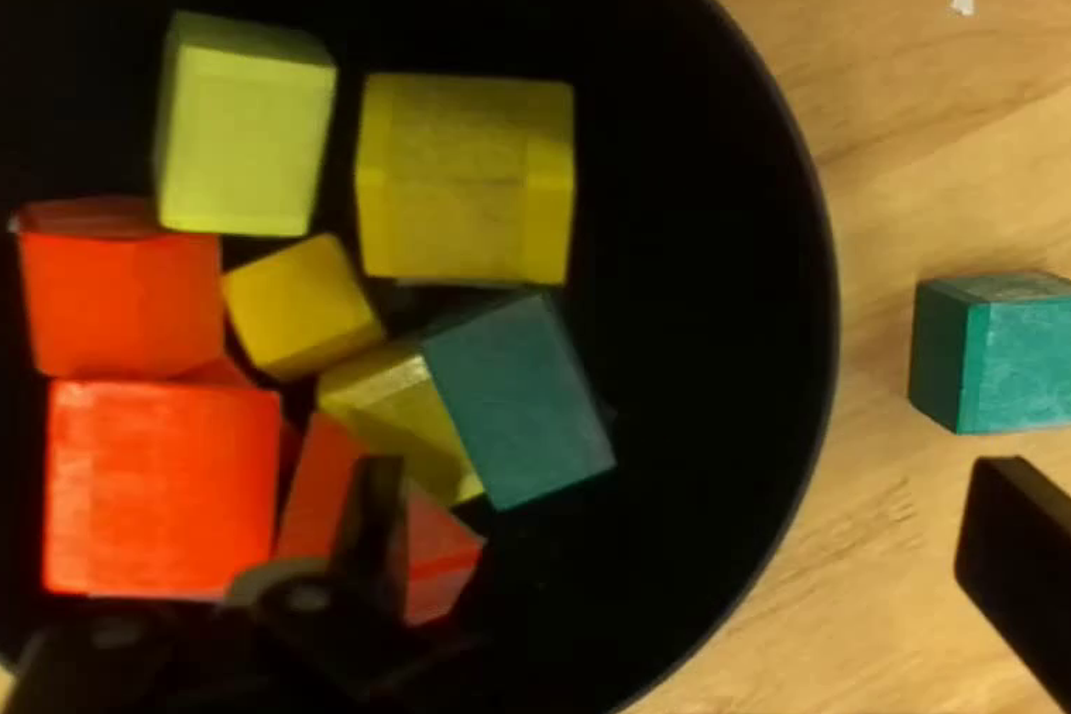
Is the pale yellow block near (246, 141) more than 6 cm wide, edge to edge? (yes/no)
no
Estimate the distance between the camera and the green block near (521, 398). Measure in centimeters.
about 20.7 cm
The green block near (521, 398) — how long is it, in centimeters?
about 4.1 cm
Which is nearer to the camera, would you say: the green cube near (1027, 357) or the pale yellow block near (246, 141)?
the pale yellow block
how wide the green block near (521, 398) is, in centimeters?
about 2.8 cm
